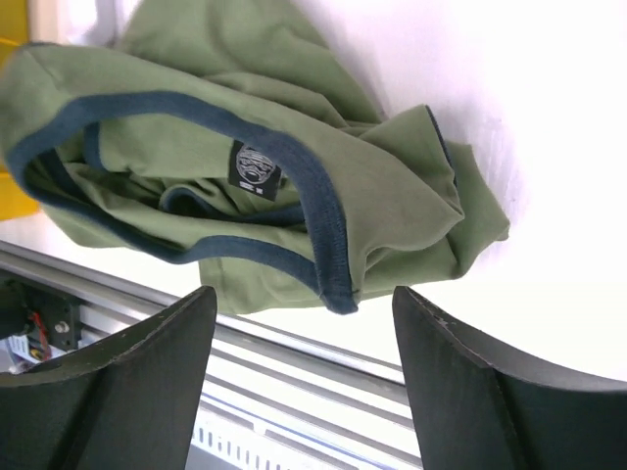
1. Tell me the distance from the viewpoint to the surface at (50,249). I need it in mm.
The surface at (50,249) sits 433 millimeters from the camera.
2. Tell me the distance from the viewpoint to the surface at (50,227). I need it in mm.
The surface at (50,227) sits 424 millimeters from the camera.
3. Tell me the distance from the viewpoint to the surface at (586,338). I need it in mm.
The surface at (586,338) sits 226 millimeters from the camera.
